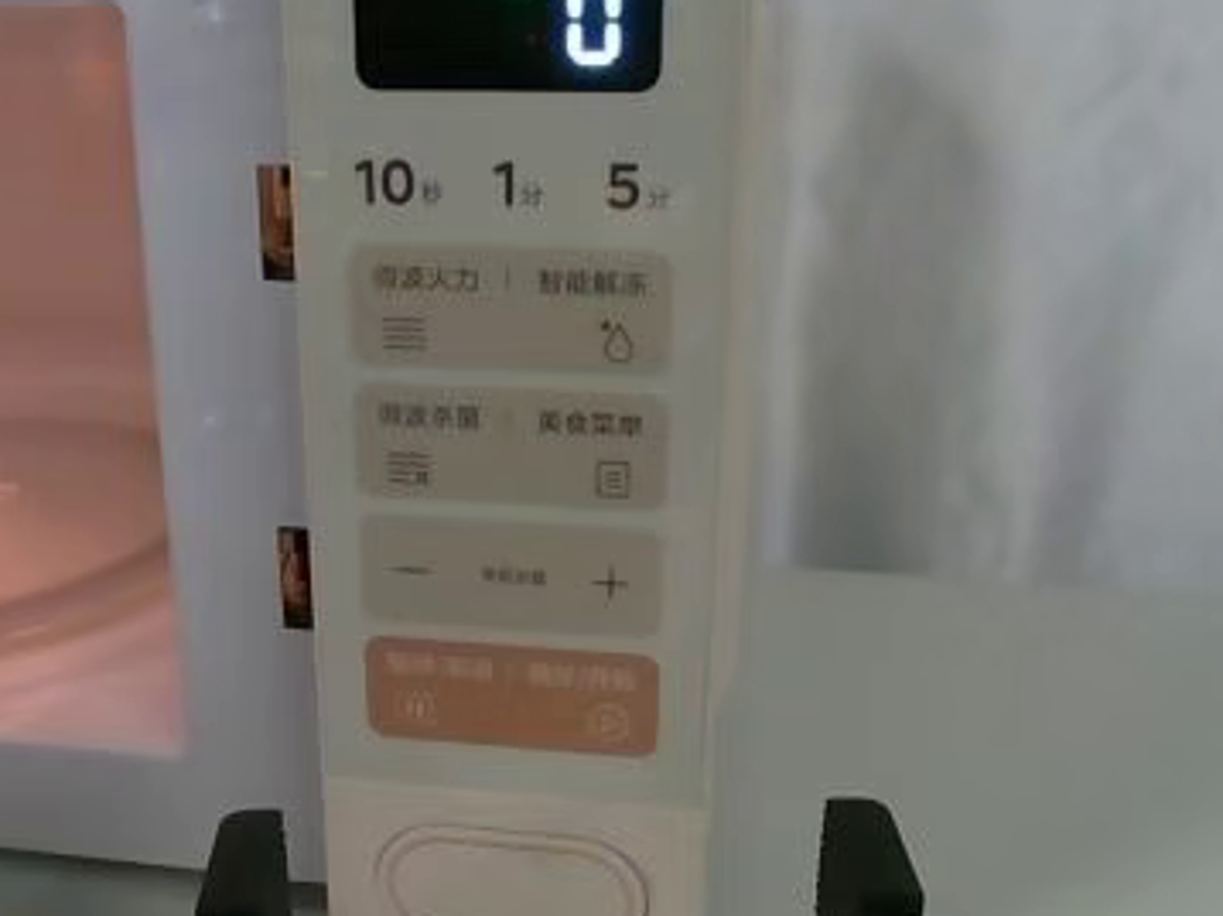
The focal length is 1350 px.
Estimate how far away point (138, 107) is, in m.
0.243
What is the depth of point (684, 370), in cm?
24.1
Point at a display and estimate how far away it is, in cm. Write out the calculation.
Position in the image: (510, 22)
Edge pixels: (353, 18), (661, 18)
Size in the image = 661 - 353 = 308 px
Physical size ≈ 5.2 cm
Depth = focal length × physical size / size in the image = 1350 × 5.2 / 308 = 22.8 cm
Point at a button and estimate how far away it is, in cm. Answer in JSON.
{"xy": [510, 883], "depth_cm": 28.3}
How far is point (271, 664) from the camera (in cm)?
27.6
